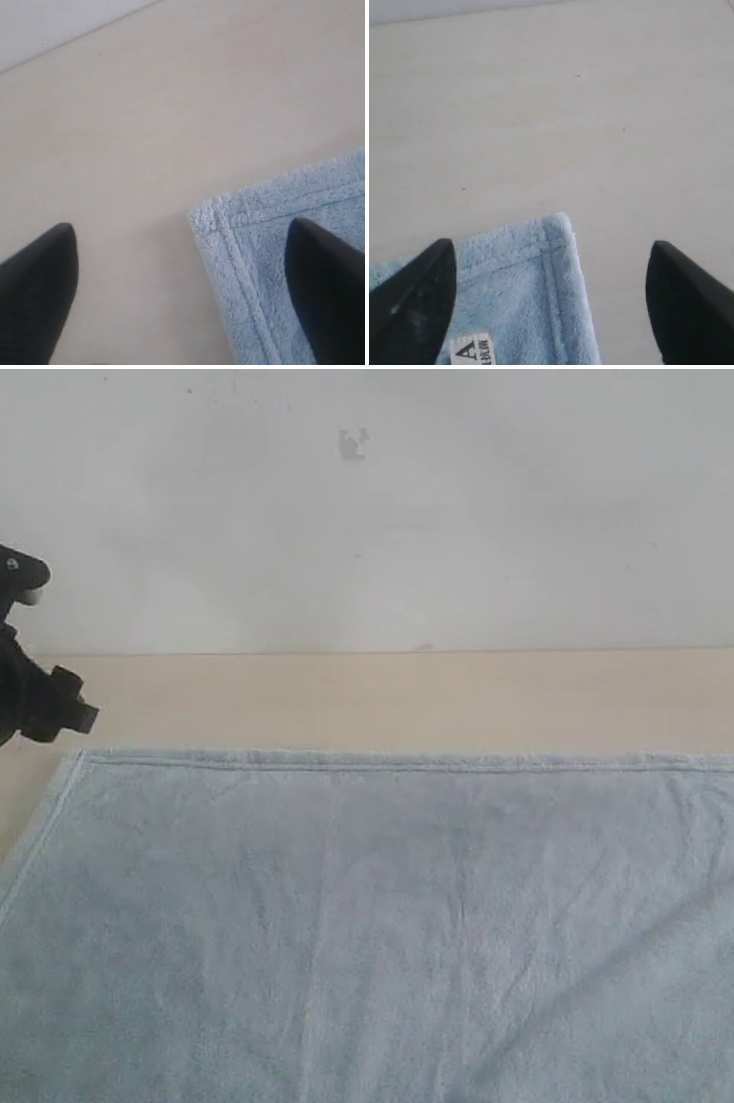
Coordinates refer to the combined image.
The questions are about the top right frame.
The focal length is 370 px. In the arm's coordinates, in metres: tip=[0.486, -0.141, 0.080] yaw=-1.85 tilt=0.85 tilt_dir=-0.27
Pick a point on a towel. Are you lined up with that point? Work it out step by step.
Towel: at (519, 265)
Spot straight below the gripper: (552, 308)
Error right in the picture ≈ -0.019 m
Error up in the picture ≈ 0.023 m
Picture right, in the arm's axes = (cos(yaw), sin(yaw)) = (cos(-1.85), sin(-1.85)) = (-0.276, -0.961)
Picture up, in the arm's axes = (-sin(yaw), cos(yaw)) = (0.961, -0.276)
Move = error right · picture right + error up · picture up = -0.019 · (-0.276, -0.961) + 0.023 · (0.961, -0.276) = (0.027, 0.012) m
Target = tip + move = (0.486, -0.141) + (0.027, 0.012) = (0.513, -0.129) m
Distance to move = √(0.027² + 0.012²) = 0.030 m
Lined up (within 0.02 m)? 0.030 ≥ 0.02, so no
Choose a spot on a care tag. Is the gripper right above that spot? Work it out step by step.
Care tag: at (473, 351)
Spot straight below the gripper: (552, 308)
Error right in the picture ≈ -0.040 m
Error up in the picture ≈ -0.021 m
Picture right, in the arm's axes = (cos(yaw), sin(yaw)) = (cos(-1.85), sin(-1.85)) = (-0.276, -0.961)
Picture up, in the arm's axes = (-sin(yaw), cos(yaw)) = (0.961, -0.276)
Move = error right · picture right + error up · picture up = -0.040 · (-0.276, -0.961) + (-0.021) · (0.961, -0.276) = (-0.009, 0.044) m
Target = tip + move = (0.486, -0.141) + (-0.009, 0.044) = (0.477, -0.097) m
Distance to move = √((-0.009)² + 0.044²) = 0.045 m
Lined up (within 0.02 m)? 0.045 ≥ 0.02, so no
